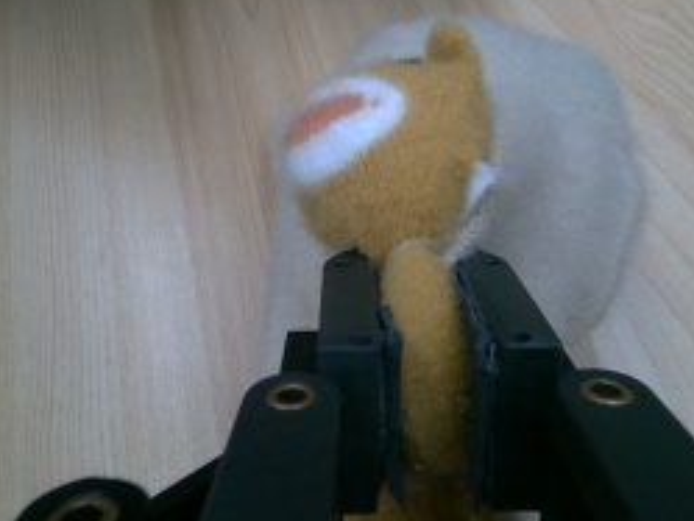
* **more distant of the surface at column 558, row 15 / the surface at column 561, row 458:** The surface at column 558, row 15
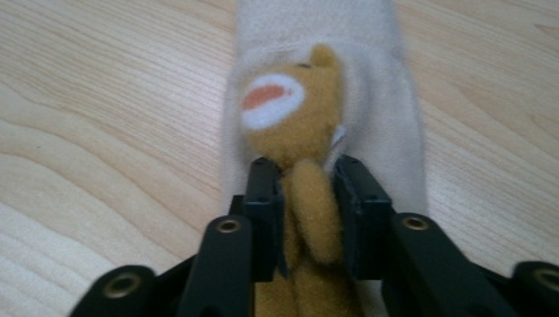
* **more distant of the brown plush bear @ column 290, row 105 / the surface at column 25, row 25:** The surface at column 25, row 25
